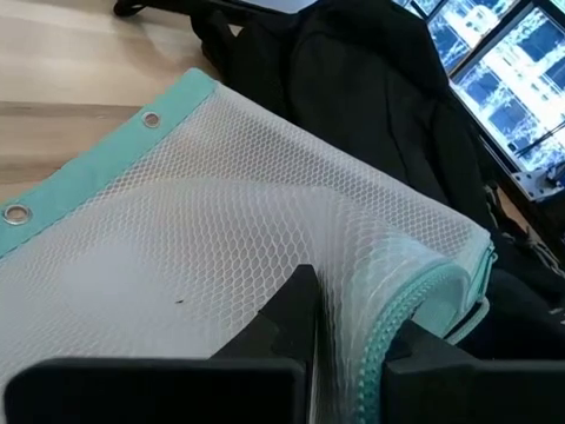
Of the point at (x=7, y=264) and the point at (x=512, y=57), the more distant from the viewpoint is the point at (x=512, y=57).
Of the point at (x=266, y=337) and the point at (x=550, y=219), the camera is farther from the point at (x=550, y=219).
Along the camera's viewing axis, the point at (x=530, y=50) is 260 cm out.
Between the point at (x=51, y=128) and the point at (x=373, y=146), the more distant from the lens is the point at (x=373, y=146).
